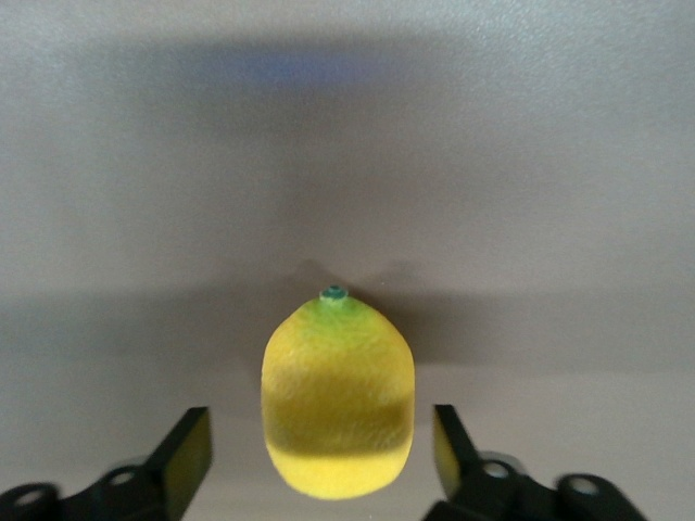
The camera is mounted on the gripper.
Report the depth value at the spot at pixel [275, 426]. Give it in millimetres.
146 mm

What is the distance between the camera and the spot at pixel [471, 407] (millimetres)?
197 mm

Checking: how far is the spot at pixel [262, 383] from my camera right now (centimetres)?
15.3 cm

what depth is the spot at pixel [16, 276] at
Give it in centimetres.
19.0 cm

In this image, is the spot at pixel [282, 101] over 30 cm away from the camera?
No

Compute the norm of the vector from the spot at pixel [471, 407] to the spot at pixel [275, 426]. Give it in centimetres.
9.8 cm

